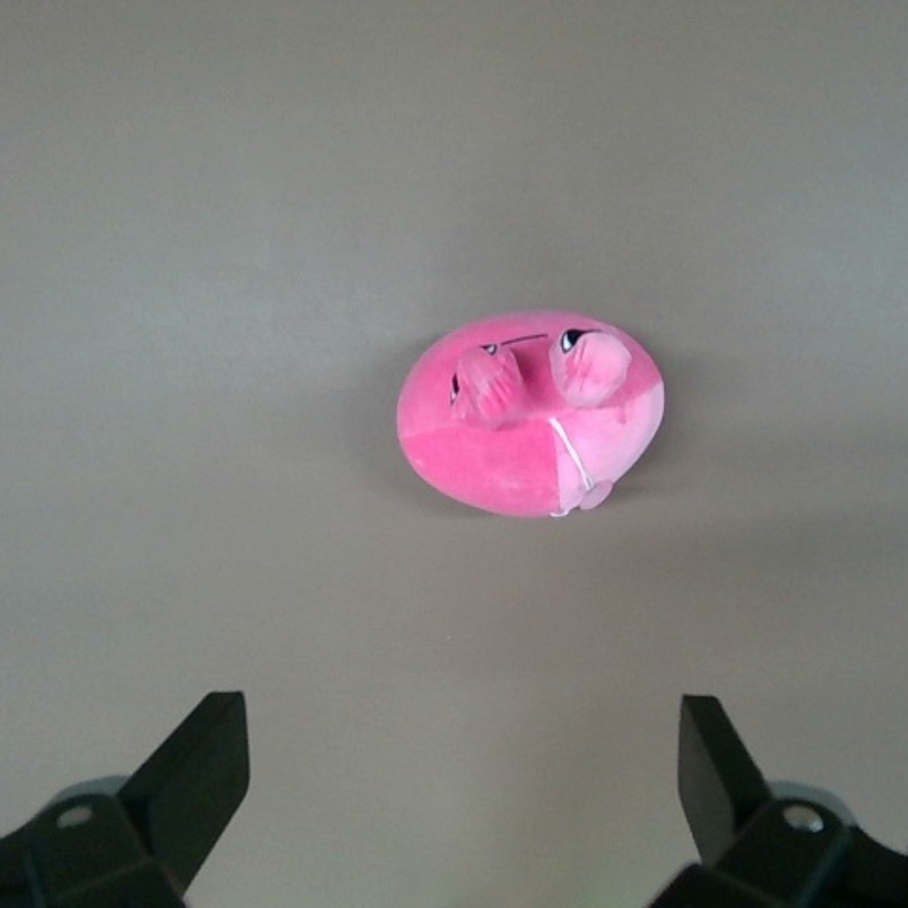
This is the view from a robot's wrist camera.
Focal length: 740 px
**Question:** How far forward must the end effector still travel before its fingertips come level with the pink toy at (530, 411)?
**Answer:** 30.5 centimeters

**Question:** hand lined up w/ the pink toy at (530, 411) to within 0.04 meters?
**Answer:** No

